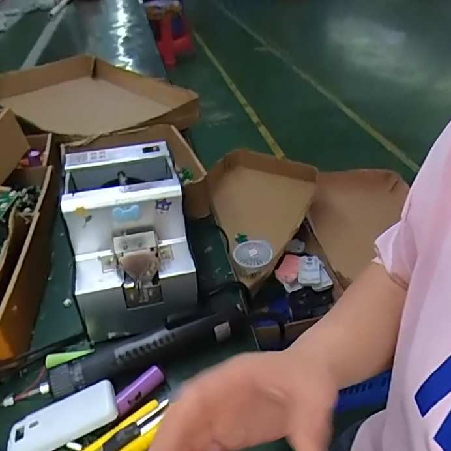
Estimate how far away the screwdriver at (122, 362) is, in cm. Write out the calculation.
Edge pixels: (3, 400), (245, 314)
True span parallel to the image plane ~ 25.4 cm
Span in pixels = sqrt((245 - 3)**2 + (400 - 314)**2) = 257 px
Focal length ~ 430 px
Depth = focal length * true span / span in pixels = 430 * 25.4 / 257 = 42.5 cm
